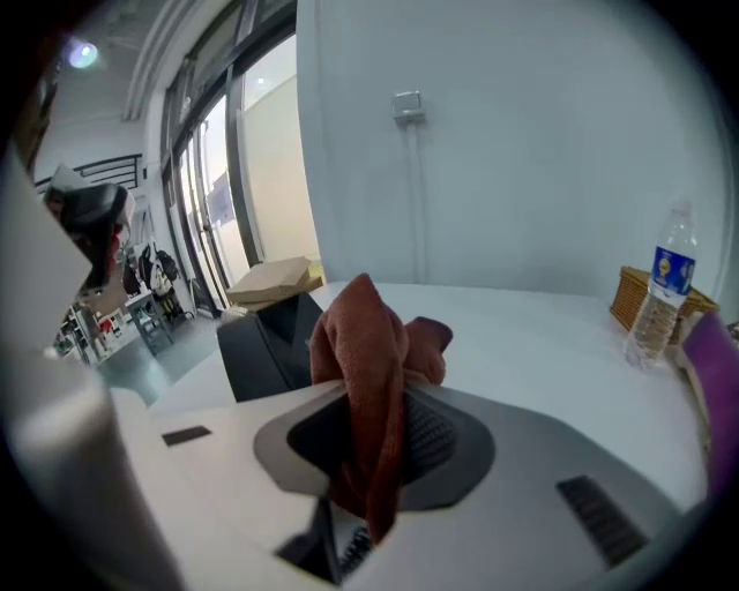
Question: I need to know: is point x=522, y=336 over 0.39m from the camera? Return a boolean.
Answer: False

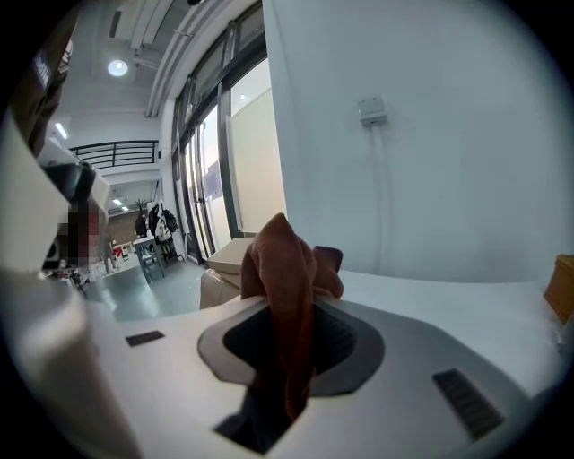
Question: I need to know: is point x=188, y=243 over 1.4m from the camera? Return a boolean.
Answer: True

